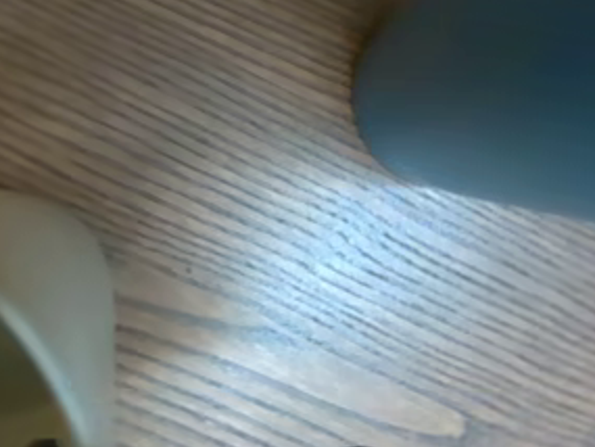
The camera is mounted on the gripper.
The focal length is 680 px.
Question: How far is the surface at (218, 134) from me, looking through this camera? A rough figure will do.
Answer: 9 inches

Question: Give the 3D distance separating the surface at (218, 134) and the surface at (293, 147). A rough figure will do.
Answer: 1 inch

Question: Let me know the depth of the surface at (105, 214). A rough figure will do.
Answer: 9 inches

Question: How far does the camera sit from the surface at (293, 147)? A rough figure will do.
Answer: 10 inches

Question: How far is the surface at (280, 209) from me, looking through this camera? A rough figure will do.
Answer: 10 inches

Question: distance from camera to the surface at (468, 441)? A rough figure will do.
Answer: 10 inches

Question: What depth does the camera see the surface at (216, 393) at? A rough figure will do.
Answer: 10 inches

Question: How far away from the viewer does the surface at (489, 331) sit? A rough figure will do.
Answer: 10 inches

